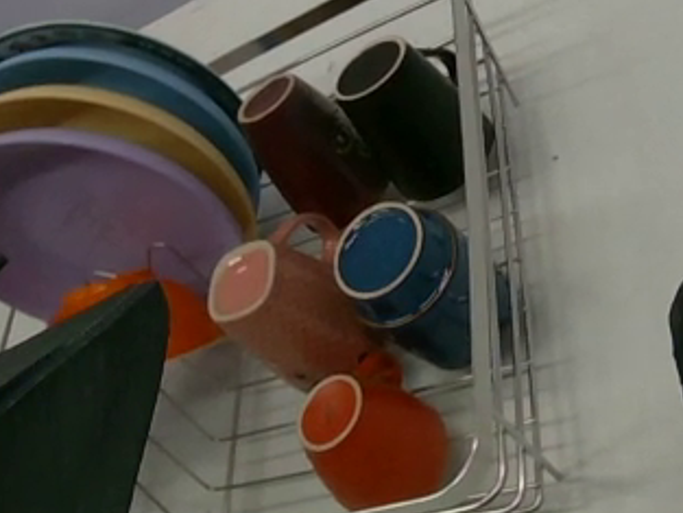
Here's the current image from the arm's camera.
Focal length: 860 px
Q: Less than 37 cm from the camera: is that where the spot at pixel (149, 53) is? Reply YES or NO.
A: NO
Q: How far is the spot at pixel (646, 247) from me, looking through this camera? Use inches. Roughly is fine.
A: 17 in
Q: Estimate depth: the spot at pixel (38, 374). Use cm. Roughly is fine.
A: 11 cm
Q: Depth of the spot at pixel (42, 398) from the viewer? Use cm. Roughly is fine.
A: 11 cm
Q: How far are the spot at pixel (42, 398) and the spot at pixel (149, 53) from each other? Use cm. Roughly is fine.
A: 43 cm
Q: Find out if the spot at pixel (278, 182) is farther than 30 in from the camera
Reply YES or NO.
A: NO
